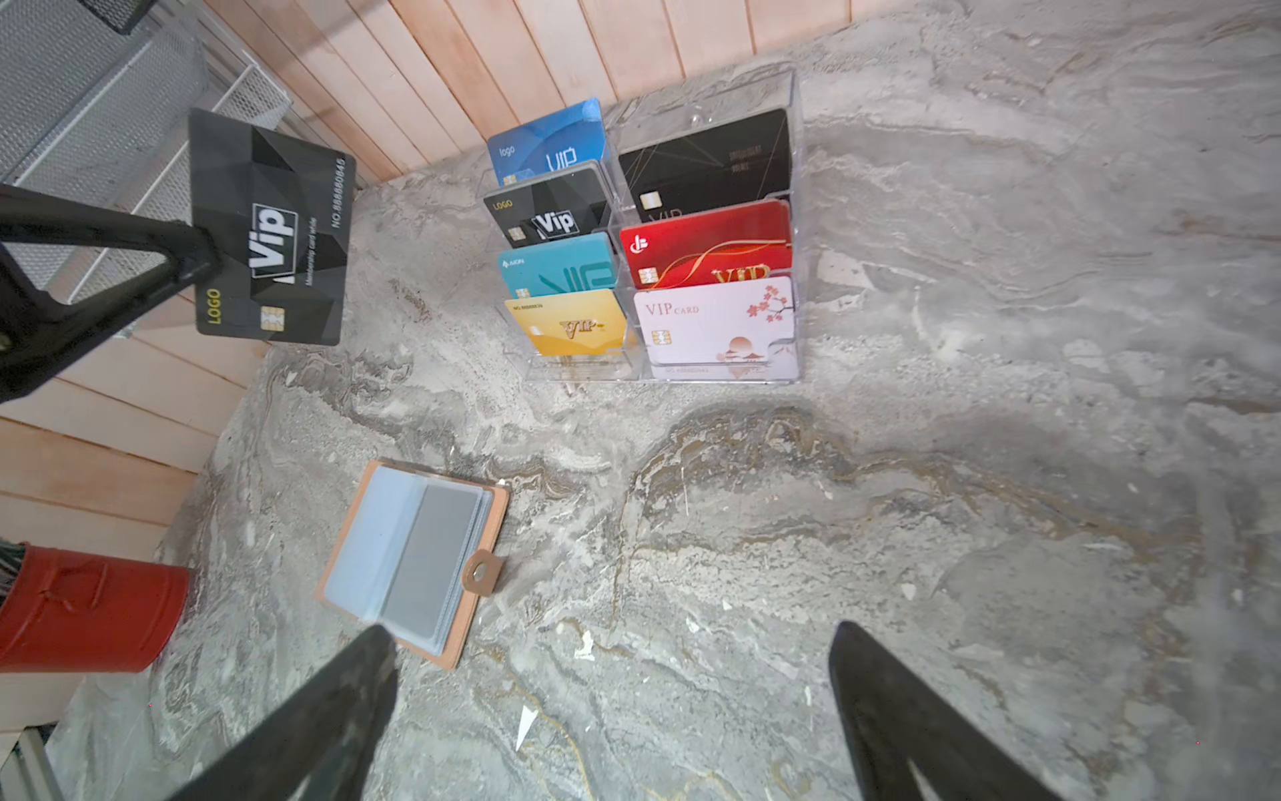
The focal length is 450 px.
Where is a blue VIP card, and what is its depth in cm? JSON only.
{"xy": [554, 143], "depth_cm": 27.3}
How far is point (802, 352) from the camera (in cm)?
25.2
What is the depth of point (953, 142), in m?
0.262
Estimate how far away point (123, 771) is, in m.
0.379
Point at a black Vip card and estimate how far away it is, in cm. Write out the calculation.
Pixel: (718, 168)
Edge pixels: (631, 192), (790, 147)
Span in pixels = √((790 − 631)² + (192 − 147)²) = 165 px
Actual span ≈ 8.4 cm
Depth = focal length × actual span / span in pixels = 450 × 8.4 / 165 = 22.9 cm
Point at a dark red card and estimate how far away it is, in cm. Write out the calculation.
Pixel: (722, 245)
Edge pixels: (628, 264), (791, 233)
Span in pixels = √((791 − 628)² + (264 − 233)²) = 166 px
Actual span ≈ 8.8 cm
Depth = focal length × actual span / span in pixels = 450 × 8.8 / 166 = 23.9 cm
